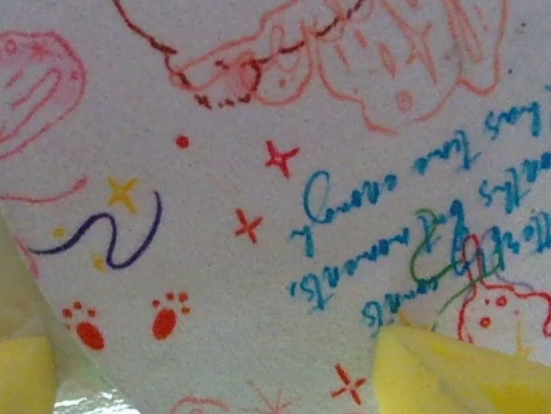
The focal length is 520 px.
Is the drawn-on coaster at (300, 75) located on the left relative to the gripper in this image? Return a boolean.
false
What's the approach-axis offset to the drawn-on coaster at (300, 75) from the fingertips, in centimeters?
1.1 centimeters
